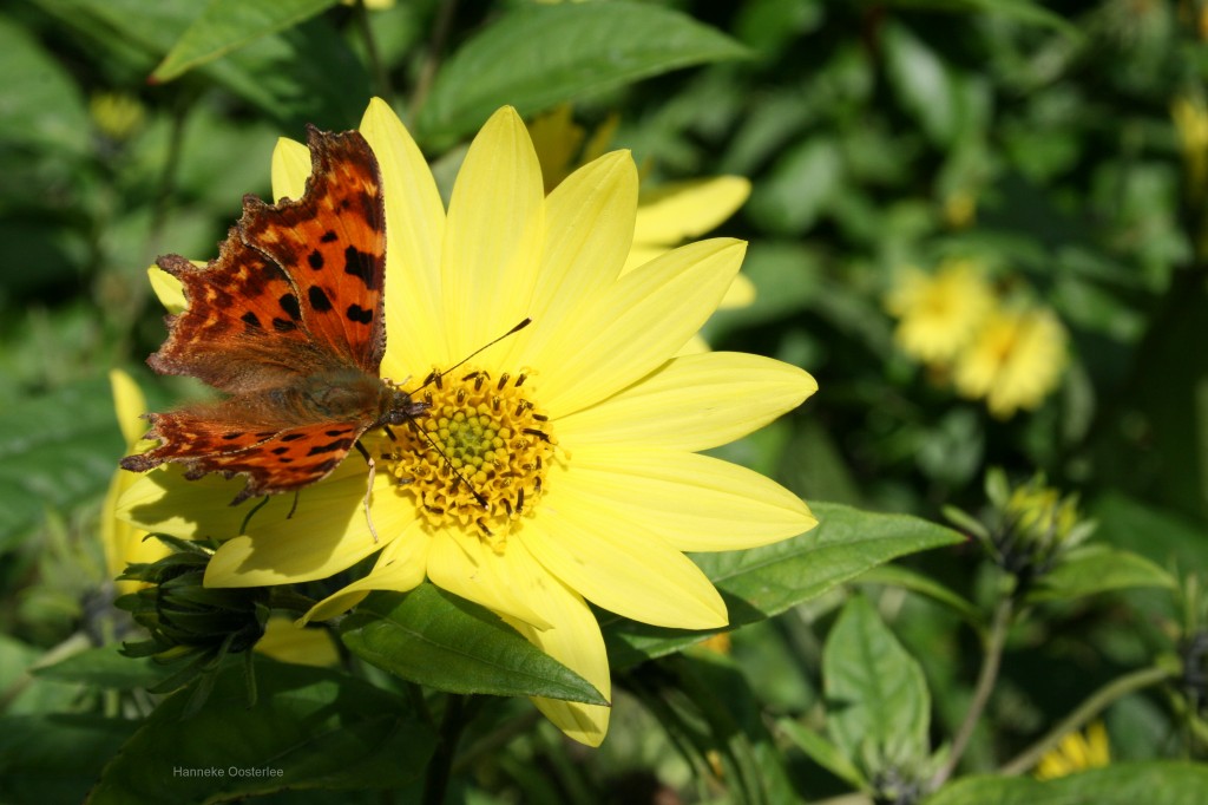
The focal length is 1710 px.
[request] width of the butterfly at (284, 333), in mm? A rough figure will do.
[reply] Side to side, the width of the butterfly at (284, 333) is about 42 millimetres.
[request] Need the yellow petal at (408, 248)'s length. Answer in mm. A rough figure will do.
[reply] From one end to the other, the yellow petal at (408, 248) is roughly 32 millimetres.
[request] Give your best guess for how wide the flower disc floret at (476, 453) is. Answer in mm. A rough figure will do.
[reply] The flower disc floret at (476, 453) is approximately 19 millimetres in width.
[request] Tell me how far into the scene the yellow flower at (529, 414) sits, measured from the camera. Answer in mm. A rough figure will do.
[reply] Along the camera's viewing axis, the yellow flower at (529, 414) is 204 millimetres out.
[request] Which has the lower depth value, the butterfly at (284, 333) or the green stem at (979, 688)?
[reply] Depth-wise, of the butterfly at (284, 333) and the green stem at (979, 688), the nearer is the butterfly.
